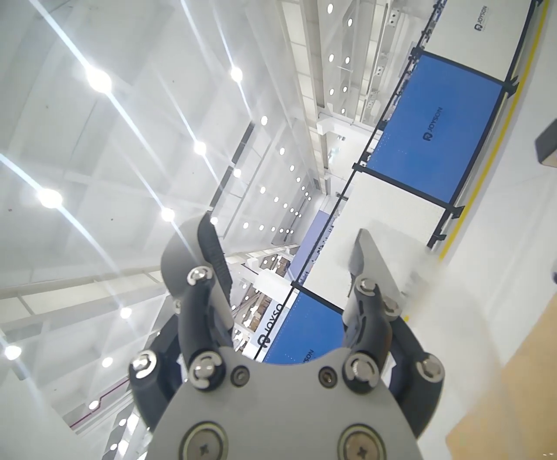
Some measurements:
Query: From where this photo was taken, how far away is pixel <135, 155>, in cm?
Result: Somewhere near 657 cm.
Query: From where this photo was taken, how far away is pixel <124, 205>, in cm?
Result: Depth: 710 cm.
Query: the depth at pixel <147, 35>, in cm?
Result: I'd say 509 cm.
